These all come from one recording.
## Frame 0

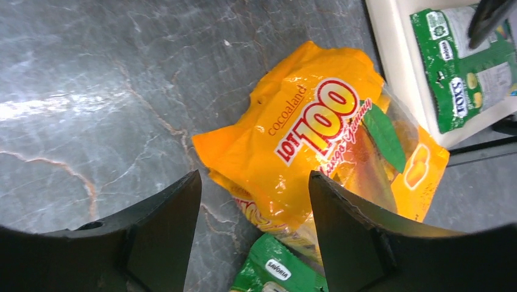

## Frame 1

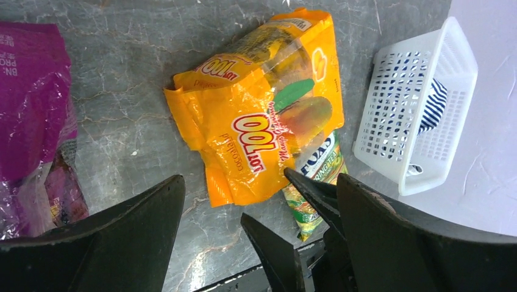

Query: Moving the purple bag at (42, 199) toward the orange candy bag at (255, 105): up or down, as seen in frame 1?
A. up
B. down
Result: A. up
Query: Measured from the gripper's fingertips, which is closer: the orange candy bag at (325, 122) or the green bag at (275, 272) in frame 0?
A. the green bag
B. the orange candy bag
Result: B. the orange candy bag
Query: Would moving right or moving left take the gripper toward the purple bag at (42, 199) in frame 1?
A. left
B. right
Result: A. left
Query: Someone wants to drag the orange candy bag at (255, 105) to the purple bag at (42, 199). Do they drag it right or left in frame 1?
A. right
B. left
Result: B. left
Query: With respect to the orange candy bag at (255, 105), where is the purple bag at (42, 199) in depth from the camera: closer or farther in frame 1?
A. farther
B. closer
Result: B. closer
